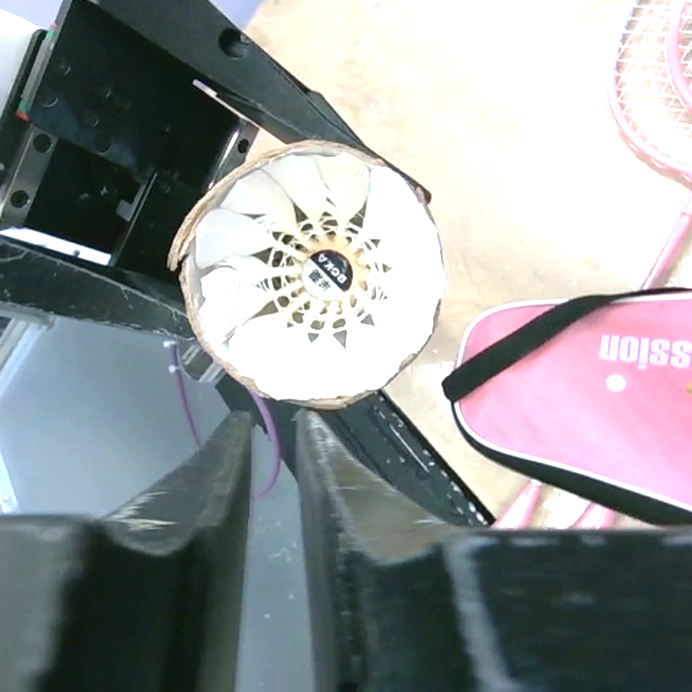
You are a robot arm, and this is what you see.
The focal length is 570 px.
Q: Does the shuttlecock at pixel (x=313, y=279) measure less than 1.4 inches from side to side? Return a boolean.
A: False
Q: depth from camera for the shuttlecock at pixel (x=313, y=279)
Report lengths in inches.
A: 6.5
